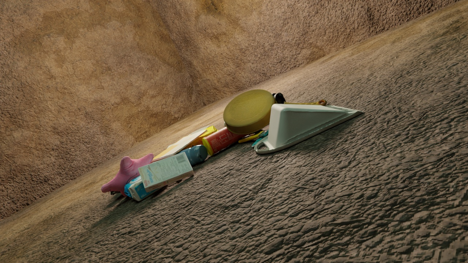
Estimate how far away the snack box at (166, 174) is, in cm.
105.6
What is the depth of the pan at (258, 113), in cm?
116.1
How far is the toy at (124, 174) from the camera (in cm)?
116.2
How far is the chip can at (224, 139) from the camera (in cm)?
121.4
